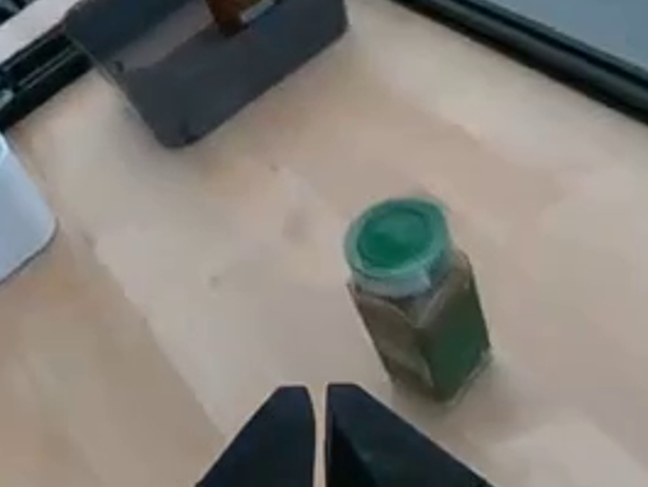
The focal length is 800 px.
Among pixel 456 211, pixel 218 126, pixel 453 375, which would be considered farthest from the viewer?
pixel 218 126

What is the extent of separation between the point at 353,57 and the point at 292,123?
0.073 metres

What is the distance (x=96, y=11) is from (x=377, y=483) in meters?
0.611

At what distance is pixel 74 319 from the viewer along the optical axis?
51.4 centimetres

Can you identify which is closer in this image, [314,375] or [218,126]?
[314,375]

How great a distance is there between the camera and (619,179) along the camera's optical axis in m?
0.457

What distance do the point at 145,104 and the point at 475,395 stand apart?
1.021ft

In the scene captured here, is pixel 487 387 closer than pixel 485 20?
Yes

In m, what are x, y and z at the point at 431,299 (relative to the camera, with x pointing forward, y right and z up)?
(0.335, 0.043, -0.024)

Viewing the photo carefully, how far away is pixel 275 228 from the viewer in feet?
1.681

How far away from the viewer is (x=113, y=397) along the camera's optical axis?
462mm

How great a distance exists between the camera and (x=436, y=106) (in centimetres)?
54.0

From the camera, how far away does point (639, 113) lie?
48.3 centimetres

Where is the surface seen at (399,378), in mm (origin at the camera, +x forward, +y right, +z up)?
(402, 37, -68)

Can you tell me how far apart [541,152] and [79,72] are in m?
0.425

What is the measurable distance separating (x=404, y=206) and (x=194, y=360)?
183mm

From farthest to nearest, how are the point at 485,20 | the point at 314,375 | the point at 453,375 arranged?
the point at 485,20 > the point at 314,375 > the point at 453,375

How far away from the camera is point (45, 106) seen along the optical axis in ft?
2.281

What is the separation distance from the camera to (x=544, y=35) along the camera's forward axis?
0.524 metres

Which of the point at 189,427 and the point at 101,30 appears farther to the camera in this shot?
the point at 101,30

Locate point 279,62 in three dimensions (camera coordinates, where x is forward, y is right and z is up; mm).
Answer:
(595, -34, 134)

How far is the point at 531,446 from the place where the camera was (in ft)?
1.229

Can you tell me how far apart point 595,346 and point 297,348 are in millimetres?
154
